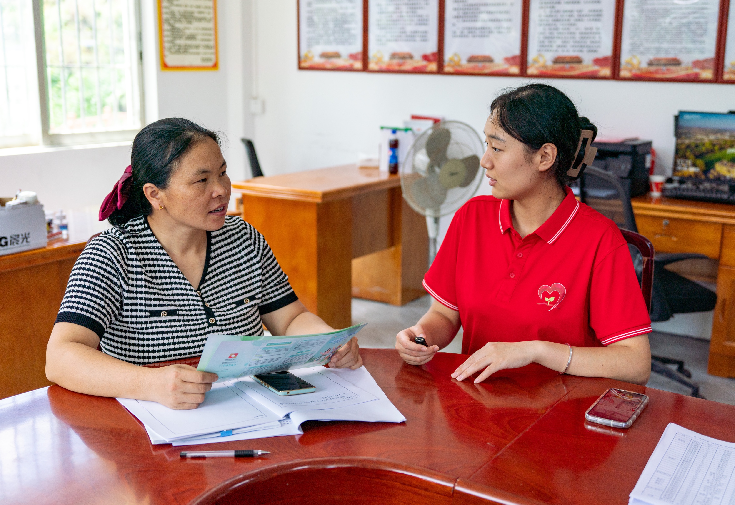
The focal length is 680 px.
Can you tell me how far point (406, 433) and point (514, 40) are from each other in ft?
11.8

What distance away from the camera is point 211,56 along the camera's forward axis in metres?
5.19

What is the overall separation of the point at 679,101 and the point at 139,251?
333cm

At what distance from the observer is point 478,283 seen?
5.69 feet

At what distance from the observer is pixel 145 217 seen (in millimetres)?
1663

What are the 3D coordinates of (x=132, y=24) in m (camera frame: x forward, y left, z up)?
(4.77, 1.64, 1.59)

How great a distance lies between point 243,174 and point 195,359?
4122mm

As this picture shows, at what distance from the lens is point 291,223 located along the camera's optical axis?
360 cm

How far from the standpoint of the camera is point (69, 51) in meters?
4.45

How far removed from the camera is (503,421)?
124 cm

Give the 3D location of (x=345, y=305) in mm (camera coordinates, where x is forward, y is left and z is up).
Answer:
(3826, 121, -295)

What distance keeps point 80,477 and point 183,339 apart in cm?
57

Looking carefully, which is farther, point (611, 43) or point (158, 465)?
point (611, 43)

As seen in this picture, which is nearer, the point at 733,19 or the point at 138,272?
the point at 138,272

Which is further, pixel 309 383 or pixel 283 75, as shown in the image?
pixel 283 75

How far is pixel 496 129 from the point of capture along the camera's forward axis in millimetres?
1686

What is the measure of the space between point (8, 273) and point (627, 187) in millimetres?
2872

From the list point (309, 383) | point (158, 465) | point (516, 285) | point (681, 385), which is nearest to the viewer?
point (158, 465)

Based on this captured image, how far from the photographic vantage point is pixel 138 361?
1550mm

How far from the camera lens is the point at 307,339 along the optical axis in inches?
49.5

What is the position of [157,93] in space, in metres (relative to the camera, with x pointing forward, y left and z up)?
(4.85, 1.49, 1.13)

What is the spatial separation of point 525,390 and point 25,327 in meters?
1.92

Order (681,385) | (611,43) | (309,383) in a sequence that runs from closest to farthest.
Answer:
(309,383), (681,385), (611,43)
